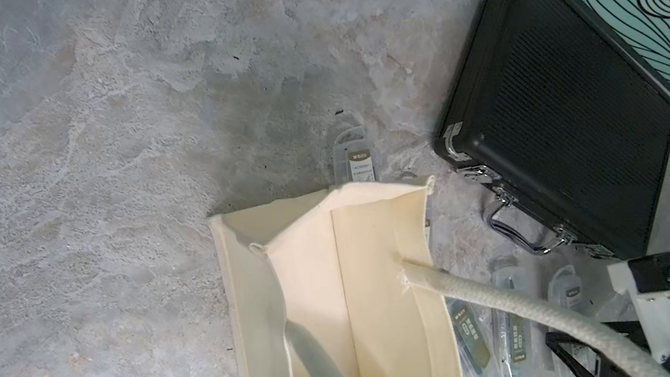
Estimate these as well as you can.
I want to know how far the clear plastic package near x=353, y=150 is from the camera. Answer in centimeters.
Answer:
38.0 centimeters
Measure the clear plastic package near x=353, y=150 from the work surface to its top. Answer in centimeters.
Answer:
1.7 centimeters
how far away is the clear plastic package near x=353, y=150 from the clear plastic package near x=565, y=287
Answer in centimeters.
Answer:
34.5 centimeters
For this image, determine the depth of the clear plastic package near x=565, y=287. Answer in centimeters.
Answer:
48.6 centimeters
